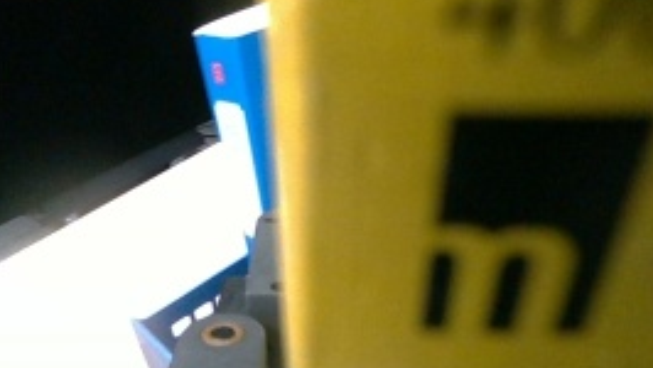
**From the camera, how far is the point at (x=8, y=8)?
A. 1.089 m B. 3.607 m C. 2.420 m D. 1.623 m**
A.

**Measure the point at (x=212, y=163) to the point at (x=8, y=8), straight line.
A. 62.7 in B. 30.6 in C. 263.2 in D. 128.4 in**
B.

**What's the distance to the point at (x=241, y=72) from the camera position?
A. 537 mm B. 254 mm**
B.

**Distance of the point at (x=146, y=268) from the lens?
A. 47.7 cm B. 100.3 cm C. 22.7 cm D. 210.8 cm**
A.

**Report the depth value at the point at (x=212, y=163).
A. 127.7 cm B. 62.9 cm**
B.

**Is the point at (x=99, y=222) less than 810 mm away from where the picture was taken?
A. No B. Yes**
B.

